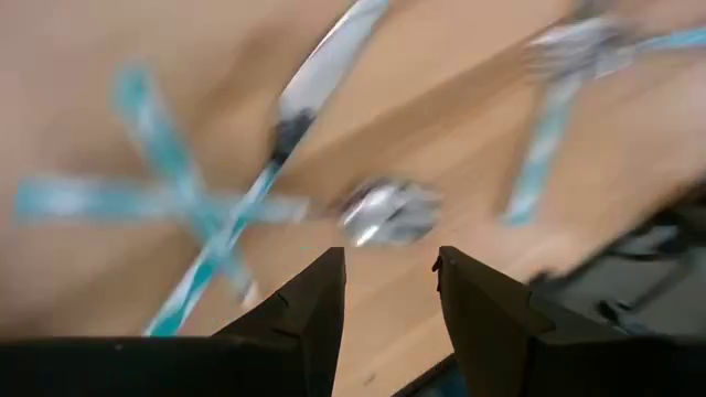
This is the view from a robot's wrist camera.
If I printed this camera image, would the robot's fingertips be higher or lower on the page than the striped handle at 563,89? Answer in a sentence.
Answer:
In the camera image, the robot's fingertips appear lower than the striped handle at 563,89.
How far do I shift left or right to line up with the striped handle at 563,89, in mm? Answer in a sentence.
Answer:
Lining my fingers up with the striped handle at 563,89 takes a sideways move of 116 millimetres to the right.
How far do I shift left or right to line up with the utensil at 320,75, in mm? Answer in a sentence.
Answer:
Lining my fingers up with the utensil at 320,75 takes a sideways move of 26 millimetres to the left.
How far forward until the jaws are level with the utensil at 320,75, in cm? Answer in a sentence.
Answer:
The axial distance from the jaws to the utensil at 320,75 is 7.3 centimetres.
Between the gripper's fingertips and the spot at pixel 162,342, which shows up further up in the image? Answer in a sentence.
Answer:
The gripper's fingertips are further up in the image.
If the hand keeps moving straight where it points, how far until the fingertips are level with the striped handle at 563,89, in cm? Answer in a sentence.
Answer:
Counting only the direction the gripper points, the striped handle at 563,89 is ahead of the jaw tips by 13.2 centimetres.
